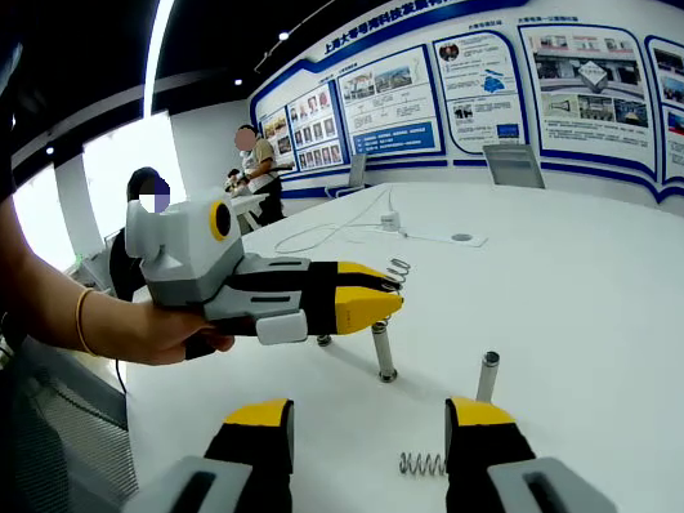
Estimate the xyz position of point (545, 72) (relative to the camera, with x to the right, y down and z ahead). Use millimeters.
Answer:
(1369, -1353, 1171)

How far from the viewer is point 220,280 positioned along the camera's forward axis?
0.575 feet

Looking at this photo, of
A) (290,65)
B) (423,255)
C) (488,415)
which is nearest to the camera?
(488,415)

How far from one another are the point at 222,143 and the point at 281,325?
498.9 cm

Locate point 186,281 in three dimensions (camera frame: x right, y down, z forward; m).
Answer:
(-0.097, 0.014, 0.149)

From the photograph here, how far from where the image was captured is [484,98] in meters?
1.64

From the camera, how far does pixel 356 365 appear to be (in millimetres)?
244

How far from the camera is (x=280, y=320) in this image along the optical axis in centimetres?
15.6

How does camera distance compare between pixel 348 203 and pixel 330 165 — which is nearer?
pixel 348 203

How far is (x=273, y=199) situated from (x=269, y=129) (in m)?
2.16

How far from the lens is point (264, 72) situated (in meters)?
3.58

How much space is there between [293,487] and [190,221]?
7.39 inches

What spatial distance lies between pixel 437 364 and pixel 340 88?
3.18 meters

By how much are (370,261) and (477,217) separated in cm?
30.3

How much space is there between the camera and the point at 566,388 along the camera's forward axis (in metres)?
0.14

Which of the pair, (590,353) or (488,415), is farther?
(590,353)

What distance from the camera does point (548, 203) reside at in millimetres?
598

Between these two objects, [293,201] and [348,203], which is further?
[293,201]

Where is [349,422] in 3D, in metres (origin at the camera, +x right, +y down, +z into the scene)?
(0.003, 0.129, 0.184)

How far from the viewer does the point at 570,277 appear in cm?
27.3

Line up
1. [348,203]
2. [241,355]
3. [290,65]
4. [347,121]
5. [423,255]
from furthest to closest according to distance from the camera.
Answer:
[290,65]
[347,121]
[348,203]
[423,255]
[241,355]

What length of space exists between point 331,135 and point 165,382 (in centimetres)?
328.2

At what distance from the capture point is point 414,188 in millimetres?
1043
